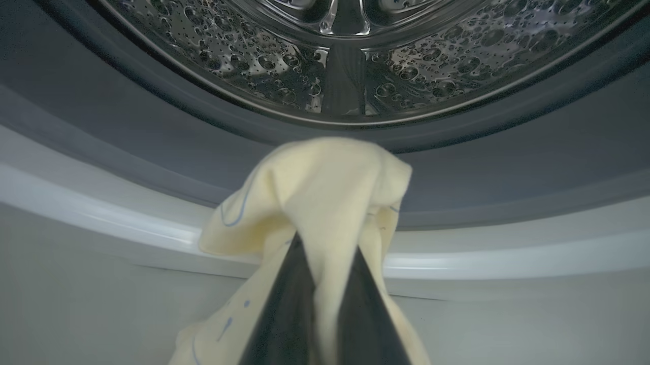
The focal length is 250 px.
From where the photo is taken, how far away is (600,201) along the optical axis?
11.5 centimetres

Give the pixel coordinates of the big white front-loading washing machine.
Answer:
(76,283)

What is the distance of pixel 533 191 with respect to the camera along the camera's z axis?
0.130 m

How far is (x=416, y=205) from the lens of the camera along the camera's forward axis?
0.158m

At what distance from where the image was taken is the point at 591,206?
11.8 cm

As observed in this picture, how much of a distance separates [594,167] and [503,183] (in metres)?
0.038

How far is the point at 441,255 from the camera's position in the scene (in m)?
0.219

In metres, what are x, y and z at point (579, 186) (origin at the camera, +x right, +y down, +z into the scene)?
(0.125, 0.005, 0.118)

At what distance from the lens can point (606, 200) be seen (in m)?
0.113

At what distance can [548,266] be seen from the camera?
18.0 cm

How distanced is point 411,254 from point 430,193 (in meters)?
0.095

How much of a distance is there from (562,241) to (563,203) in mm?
71

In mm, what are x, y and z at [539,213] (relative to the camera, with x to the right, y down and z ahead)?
(115, 20, 132)

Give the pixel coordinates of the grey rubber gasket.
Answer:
(152, 132)

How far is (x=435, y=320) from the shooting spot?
16.32 inches

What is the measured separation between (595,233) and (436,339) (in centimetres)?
33.7

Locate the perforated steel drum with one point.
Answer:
(284, 66)
